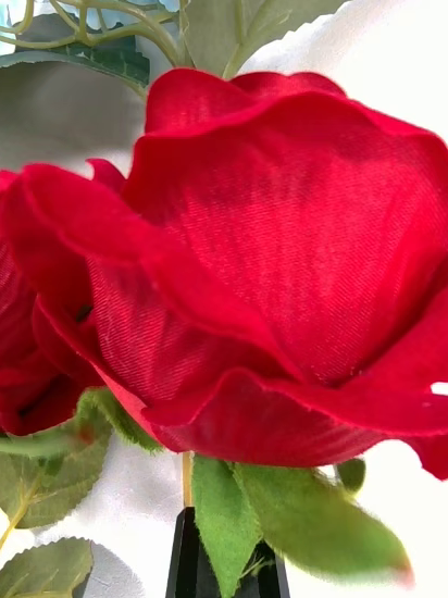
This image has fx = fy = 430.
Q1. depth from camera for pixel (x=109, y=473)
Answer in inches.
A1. Roughly 5.2 inches

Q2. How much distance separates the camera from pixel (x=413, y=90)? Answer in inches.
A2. Roughly 4.6 inches

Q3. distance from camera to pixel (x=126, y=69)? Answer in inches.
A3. Roughly 4.8 inches

